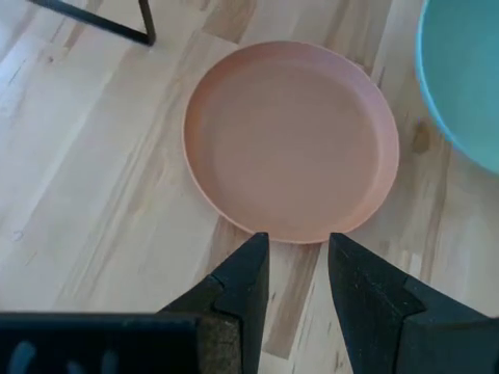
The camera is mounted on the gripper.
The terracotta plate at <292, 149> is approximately 7.4 inches in width.
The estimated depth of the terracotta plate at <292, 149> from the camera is 12.0 inches.
